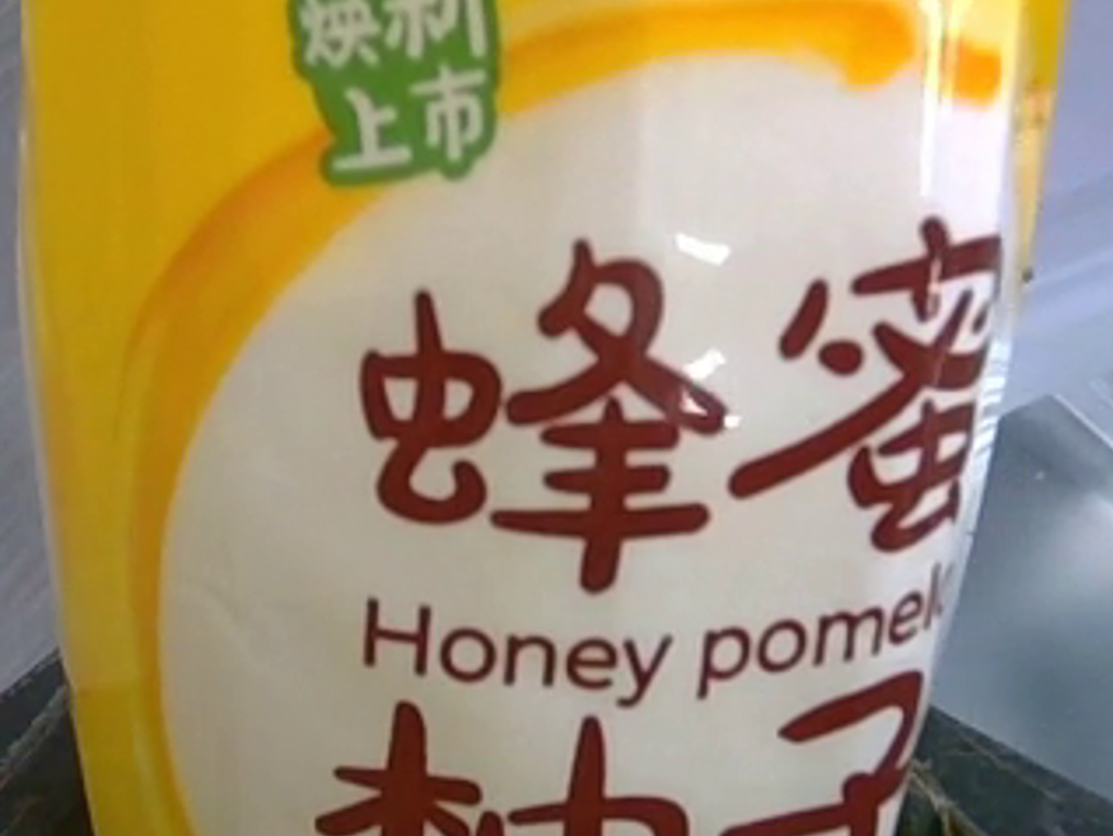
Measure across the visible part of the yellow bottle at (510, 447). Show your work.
True span ≈ 5.6 cm
Edges: (43, 447), (978, 447)
Apparent span = 978 - 43 = 935 px
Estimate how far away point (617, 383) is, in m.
0.074
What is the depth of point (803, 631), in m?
0.079
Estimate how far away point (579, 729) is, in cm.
7.7
